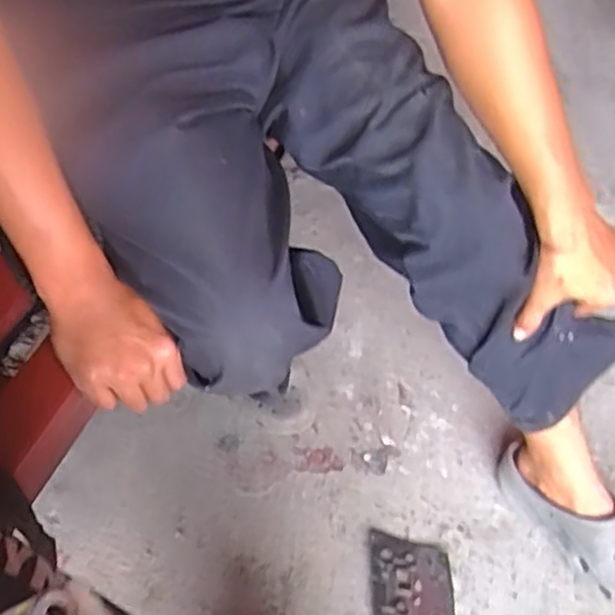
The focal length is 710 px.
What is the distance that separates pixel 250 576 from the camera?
900 millimetres

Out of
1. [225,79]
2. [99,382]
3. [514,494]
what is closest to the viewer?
[99,382]

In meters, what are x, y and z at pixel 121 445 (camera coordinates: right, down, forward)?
(-0.262, 0.194, 0.976)

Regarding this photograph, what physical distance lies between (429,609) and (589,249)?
487mm

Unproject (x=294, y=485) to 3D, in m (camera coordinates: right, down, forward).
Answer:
(-0.019, 0.248, 0.988)

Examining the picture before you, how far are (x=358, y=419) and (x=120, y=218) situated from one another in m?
0.598

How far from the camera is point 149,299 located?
571 millimetres

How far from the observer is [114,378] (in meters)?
0.552

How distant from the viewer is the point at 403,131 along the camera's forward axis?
2.273 ft

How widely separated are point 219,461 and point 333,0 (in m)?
0.606

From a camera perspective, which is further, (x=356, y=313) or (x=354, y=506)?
(x=356, y=313)

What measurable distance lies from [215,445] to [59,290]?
51.0 centimetres

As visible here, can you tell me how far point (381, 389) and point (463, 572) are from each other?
0.942 ft

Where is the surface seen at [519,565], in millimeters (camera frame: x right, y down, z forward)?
(279, 342, 973)

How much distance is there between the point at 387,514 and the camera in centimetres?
98.2

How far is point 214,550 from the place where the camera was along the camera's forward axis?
91.4cm

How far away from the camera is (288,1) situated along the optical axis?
68.8cm

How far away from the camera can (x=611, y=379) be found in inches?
46.98

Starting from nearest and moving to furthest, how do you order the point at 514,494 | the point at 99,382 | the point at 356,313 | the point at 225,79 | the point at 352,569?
the point at 99,382 < the point at 225,79 < the point at 352,569 < the point at 514,494 < the point at 356,313

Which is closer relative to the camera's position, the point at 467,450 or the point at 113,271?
the point at 113,271

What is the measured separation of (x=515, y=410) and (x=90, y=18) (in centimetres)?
65.4

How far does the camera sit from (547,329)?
0.786 metres

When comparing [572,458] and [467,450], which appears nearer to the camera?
[572,458]
